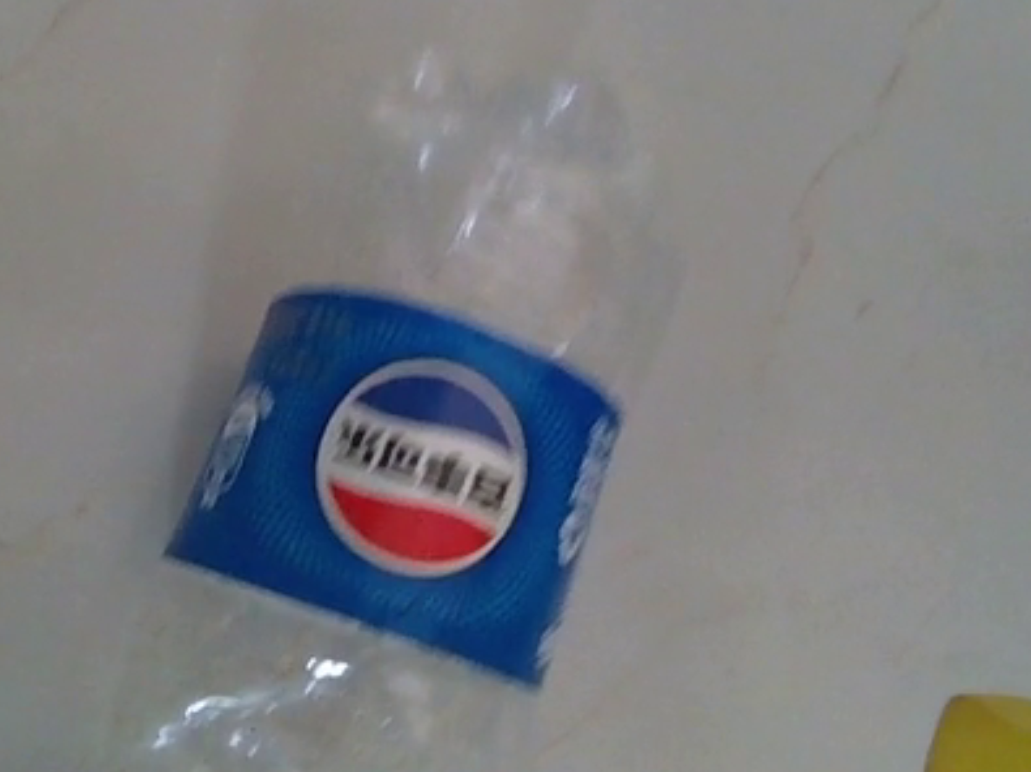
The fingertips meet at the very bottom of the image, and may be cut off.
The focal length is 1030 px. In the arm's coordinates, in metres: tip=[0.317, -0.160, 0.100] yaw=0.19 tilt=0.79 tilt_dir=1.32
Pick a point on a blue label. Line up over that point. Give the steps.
Blue label: at (405, 465)
Going straight down, the gripper lands at: (315, 729)
Gap right in the image: about 0.010 m
Gap up in the image: about 0.031 m
Image right, in the arm's axes = (cos(yaw), sin(yaw)) = (cos(0.19), sin(0.19)) = (0.982, 0.189)
Image up, in the arm's axes = (-sin(yaw), cos(yaw)) = (-0.189, 0.982)
Move = gap right * image right + gap up * image up = 0.010 * (0.982, 0.189) + 0.031 * (-0.189, 0.982) = (0.004, 0.032) m
Goal = tip + move = (0.317, -0.160) + (0.004, 0.032) = (0.321, -0.128) m
Distance to move = sqrt(0.004^2 + 0.032^2) = 0.032 m
Lined up already (within 0.02 m)? 0.032 >= 0.02, so no
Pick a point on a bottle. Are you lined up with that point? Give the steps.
Bottle: at (335, 671)
Going straight down, the gripper lands at: (315, 729)
Gap right in the image: about 0.002 m
Gap up in the image: about 0.007 m
Image right, in the arm's axes = (cos(yaw), sin(yaw)) = (cos(0.19), sin(0.19)) = (0.982, 0.189)
Image up, in the arm's axes = (-sin(yaw), cos(yaw)) = (-0.189, 0.982)
Move = gap right * image right + gap up * image up = 0.002 * (0.982, 0.189) + 0.007 * (-0.189, 0.982) = (0.001, 0.007) m
Goal = tip + move = (0.317, -0.160) + (0.001, 0.007) = (0.318, -0.153) m
Distance to move = sqrt(0.001^2 + 0.007^2) = 0.007 m
Lined up (within 0.02 m)? 0.007 < 0.02, so yes
